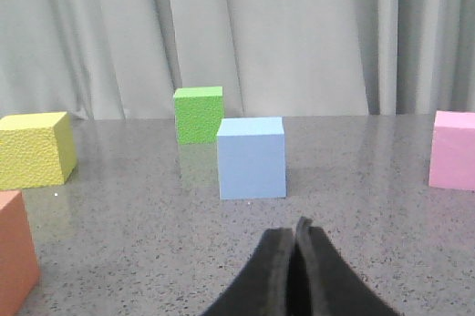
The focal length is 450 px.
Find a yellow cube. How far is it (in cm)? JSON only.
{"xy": [37, 146], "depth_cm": 43.5}
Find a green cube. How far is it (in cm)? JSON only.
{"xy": [199, 112], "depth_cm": 56.1}
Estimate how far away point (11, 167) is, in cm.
43.6
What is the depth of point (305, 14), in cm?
65.9
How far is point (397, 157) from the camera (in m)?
0.507
